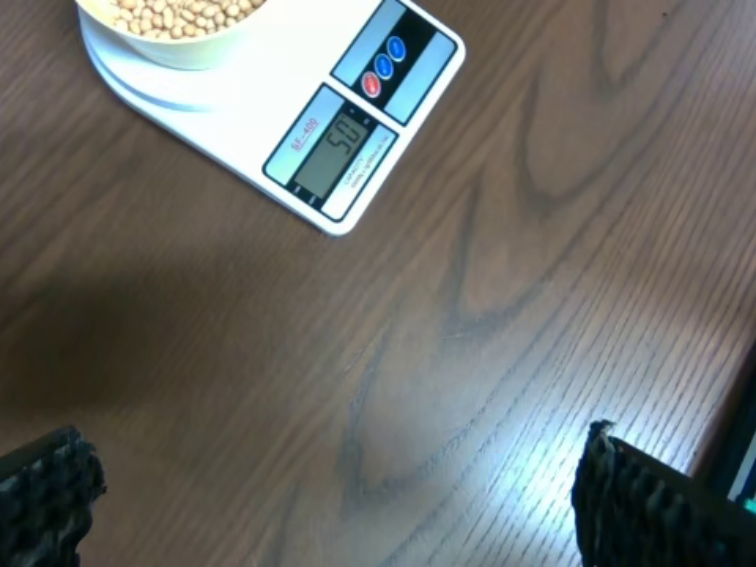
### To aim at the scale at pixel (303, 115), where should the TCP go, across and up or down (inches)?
left: 0.9 inches / up: 1.1 inches

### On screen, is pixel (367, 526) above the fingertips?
no

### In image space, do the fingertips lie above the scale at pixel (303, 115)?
no

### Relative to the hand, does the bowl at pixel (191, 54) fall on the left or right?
left

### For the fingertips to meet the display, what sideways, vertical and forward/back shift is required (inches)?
right: 0.0 inches / up: 0.6 inches / forward: 9.4 inches

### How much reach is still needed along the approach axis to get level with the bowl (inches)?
~8.5 inches

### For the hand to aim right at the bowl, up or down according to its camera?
up

